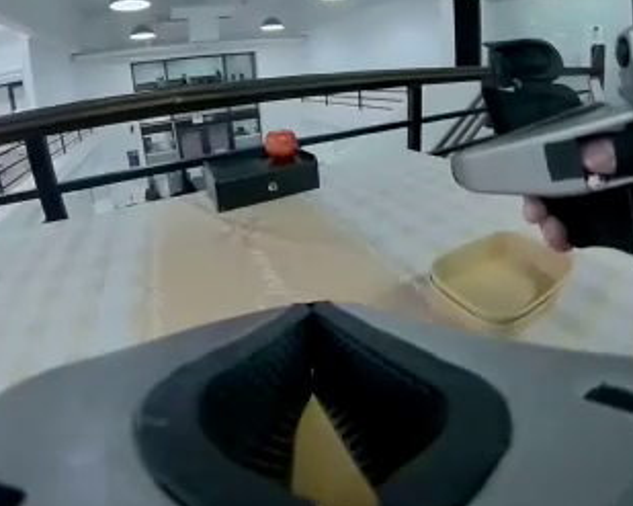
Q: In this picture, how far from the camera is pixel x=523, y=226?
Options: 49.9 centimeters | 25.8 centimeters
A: 49.9 centimeters
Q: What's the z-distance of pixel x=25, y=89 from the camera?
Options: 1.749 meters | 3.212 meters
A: 3.212 meters
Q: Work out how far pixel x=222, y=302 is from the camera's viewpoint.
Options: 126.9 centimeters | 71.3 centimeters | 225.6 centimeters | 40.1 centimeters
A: 40.1 centimeters
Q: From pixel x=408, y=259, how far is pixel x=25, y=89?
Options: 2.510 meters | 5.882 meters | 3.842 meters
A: 5.882 meters
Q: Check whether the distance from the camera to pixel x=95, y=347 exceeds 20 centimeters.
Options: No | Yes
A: Yes
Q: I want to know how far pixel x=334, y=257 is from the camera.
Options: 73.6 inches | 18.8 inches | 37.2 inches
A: 18.8 inches
